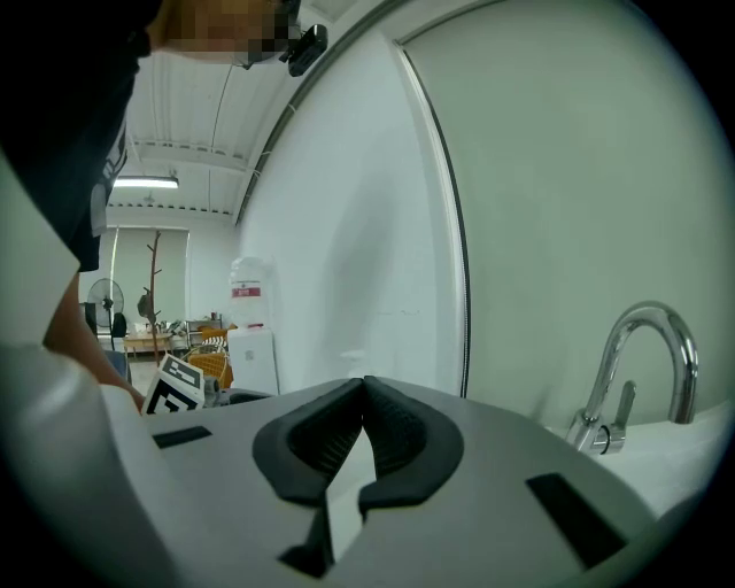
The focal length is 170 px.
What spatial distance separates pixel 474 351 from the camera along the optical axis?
37.1 cm

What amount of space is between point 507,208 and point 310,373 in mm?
855

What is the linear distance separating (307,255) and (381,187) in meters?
0.41

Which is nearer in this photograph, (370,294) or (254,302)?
(370,294)

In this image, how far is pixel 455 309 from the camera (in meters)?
0.36

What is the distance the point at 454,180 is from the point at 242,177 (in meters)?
2.56

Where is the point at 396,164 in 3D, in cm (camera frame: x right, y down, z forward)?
(7.2, -30.8, 36.9)

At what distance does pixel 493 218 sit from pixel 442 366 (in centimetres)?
35.7

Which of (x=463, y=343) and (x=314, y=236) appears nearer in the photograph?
(x=463, y=343)

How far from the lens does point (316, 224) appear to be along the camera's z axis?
0.63m

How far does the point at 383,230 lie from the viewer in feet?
1.32

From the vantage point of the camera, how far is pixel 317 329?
61.7 centimetres

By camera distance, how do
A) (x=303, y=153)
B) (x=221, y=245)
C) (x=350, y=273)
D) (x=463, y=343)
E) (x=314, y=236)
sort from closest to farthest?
1. (x=463, y=343)
2. (x=350, y=273)
3. (x=314, y=236)
4. (x=303, y=153)
5. (x=221, y=245)

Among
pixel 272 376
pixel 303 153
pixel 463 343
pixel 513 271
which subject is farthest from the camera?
pixel 272 376

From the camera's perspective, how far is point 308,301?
2.192ft

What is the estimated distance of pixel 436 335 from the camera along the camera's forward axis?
31.1cm

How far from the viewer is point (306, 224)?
27.35 inches

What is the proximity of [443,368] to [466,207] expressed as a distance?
389 mm

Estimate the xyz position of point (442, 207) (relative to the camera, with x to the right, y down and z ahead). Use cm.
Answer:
(16.7, -18.6, 34.8)

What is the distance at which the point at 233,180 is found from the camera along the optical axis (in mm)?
1941

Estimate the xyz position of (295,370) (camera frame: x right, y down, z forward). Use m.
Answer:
(-0.356, 0.396, 0.782)

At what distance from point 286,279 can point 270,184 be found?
1.07 meters
